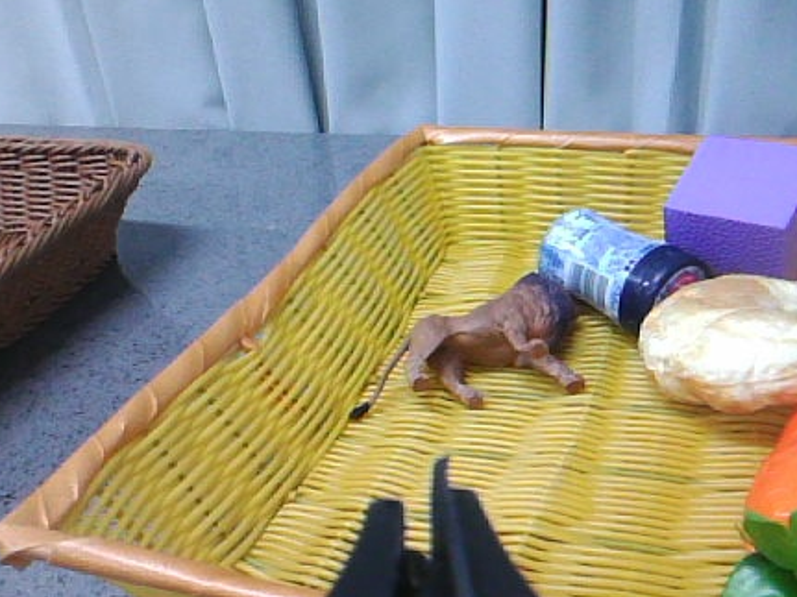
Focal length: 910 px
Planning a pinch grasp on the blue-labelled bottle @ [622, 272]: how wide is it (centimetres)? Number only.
4.2
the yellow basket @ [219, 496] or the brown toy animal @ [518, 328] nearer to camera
yellow basket
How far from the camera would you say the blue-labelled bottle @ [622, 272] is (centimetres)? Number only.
44.4
